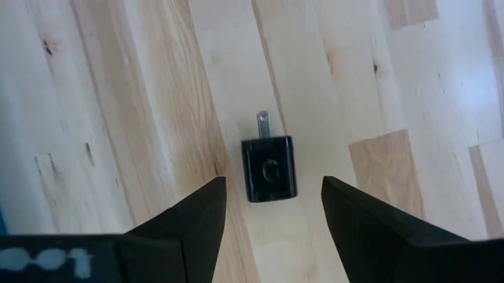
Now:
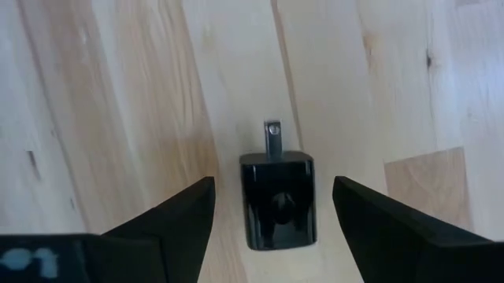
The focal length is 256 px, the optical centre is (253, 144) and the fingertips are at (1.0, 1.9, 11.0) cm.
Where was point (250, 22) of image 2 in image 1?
[245, 46]
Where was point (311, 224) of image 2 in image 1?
[292, 182]
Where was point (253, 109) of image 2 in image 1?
[249, 107]
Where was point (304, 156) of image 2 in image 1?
[286, 136]
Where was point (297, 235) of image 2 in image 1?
[282, 190]
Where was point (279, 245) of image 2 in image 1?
[269, 198]
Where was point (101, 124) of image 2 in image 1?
[139, 122]
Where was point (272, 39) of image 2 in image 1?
[260, 57]
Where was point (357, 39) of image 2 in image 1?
[321, 56]
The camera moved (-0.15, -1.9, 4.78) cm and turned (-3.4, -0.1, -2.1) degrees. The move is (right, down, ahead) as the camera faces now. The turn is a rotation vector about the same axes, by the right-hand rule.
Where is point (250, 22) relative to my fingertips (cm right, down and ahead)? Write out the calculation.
Same point in image 1: (245, 46)
Lens distortion: small
With the camera's turn undone = (245, 46) rotated by (3.4, 0.1, 2.1) degrees = (249, 28)
Shift in y = 28 - 22 = 6 px, too small to triangulate
Estimated depth ≈ 13.0 cm
Right of the camera = (x - centre x) · depth / focal length = (250 - 253) · 13.0 / 256 = -0.2 cm
Down from the camera = (y - centre y) · depth / focal length = (22 - 144) · 13.0 / 256 = -6.2 cm
Offset = (right, down, depth) - fingertips = (-0.2, -6.2, 13.0) - (1.0, 1.9, 11.0) = (-1.2, -8.1, 2.0) cm
If I closed now, would that point be between the fingertips? no
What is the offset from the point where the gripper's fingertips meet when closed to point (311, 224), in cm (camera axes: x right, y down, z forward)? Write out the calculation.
Same point in image 1: (292, 182)
Lens distortion: small
With the camera's turn undone = (292, 182) rotated by (3.4, 0.1, 2.1) degrees = (291, 168)
Shift in y = 168 - 224 = -56 px
Pixels from centre = 168 - 144 = 24 px
Depth = (focal length · move down - pixels from centre · move ahead) / shift = (256 · (-1.9) - 24 · 4.78) / (-56) = (-486.4 - 114.72) / (-56) = -601.12 / (-56) = 10.7 cm
Right of the camera = (x - centre x) · depth / focal length = (311 - 253) · 10.7 / 256 = 2.4 cm
Down from the camera = (y - centre y) · depth / focal length = (224 - 144) · 10.7 / 256 = 3.3 cm
Offset = (right, down, depth) - fingertips = (2.4, 3.3, 10.7) - (1.0, 1.9, 11.0) = (1.4, 1.4, -0.3) cm
If I closed now, would that point be between the fingertips? maybe
